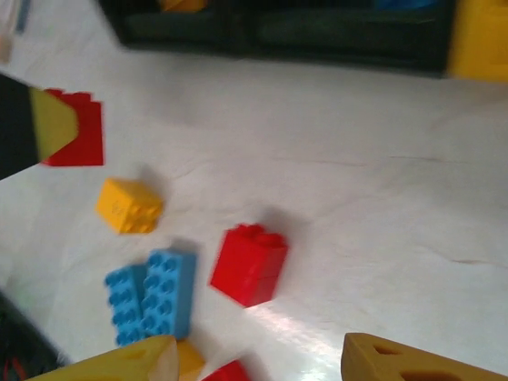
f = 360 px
Input: A mislabeled point sits on the red lego @ 252,256 although it was supposed to mark the yellow-orange brick @ 128,205. Is the mistake an offset to the right or left?
Output: right
Input: If an object sitting exactly at the photo's centre swapped places with the blue lego @ 167,304, which way would the blue lego @ 167,304 move, left or right?
Output: right
Input: When the blue lego @ 167,304 and the red lego @ 252,256 are slid together sideways, which edge of the red lego @ 252,256 makes contact, left or right?
Output: left
Input: Is the pixel column number of the yellow-orange brick @ 128,205 higher than that of the image's centre column?
Output: no
Input: Suppose the wrist-camera picture is spun 180 degrees. Of the blue lego @ 167,304 or the yellow-orange brick @ 128,205, which ends up closer to the image's top?
Output: the blue lego
